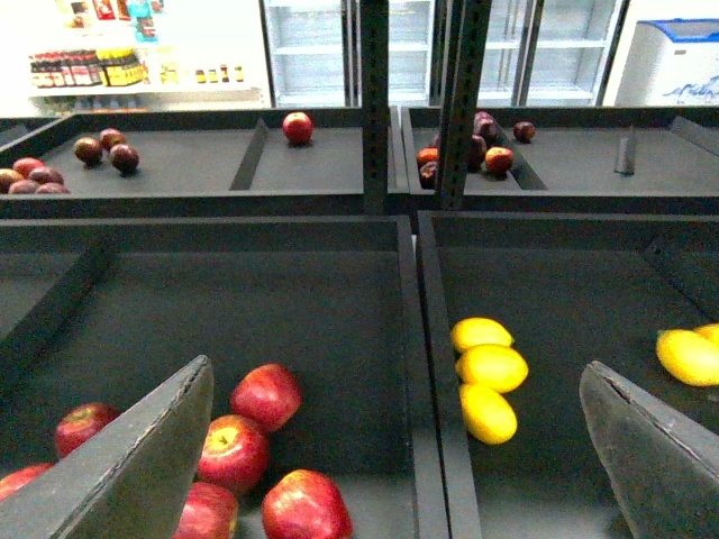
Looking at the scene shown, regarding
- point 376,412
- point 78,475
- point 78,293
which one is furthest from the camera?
point 78,293

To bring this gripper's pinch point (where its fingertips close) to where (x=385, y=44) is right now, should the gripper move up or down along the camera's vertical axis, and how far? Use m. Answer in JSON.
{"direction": "up", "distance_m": 0.419}

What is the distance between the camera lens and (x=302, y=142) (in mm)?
1457

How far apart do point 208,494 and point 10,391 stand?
403 millimetres

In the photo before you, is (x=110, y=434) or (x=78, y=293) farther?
(x=78, y=293)

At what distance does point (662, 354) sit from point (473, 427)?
30.9cm

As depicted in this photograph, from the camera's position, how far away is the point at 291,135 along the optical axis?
1447mm

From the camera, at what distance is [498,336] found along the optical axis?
2.081 ft

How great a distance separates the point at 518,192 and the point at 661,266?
29.8 centimetres

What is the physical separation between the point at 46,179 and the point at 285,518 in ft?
3.790

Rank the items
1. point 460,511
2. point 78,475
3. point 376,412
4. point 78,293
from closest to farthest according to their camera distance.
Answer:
point 78,475 → point 460,511 → point 376,412 → point 78,293

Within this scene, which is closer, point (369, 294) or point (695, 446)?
point (695, 446)

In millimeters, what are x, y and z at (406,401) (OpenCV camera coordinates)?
(59, 163, 575)

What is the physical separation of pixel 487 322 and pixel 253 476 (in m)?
0.379

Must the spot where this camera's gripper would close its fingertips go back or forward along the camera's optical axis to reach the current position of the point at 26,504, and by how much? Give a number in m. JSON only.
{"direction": "back", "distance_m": 0.041}

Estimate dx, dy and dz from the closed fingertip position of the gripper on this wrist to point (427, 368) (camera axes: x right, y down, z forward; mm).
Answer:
(77, 96, 464)

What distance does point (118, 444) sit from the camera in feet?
0.232

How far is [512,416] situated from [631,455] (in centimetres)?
48.3

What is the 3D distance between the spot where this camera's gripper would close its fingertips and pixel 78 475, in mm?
61

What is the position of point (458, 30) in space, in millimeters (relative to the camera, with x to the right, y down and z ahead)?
(165, -408, 741)

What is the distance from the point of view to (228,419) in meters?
0.497

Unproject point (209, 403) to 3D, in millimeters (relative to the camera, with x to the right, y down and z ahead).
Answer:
(-34, 29, 100)

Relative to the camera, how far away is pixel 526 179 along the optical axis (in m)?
1.154

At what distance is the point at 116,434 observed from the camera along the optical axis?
7.3cm

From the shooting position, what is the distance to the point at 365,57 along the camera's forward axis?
777 mm

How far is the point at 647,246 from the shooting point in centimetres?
86.2
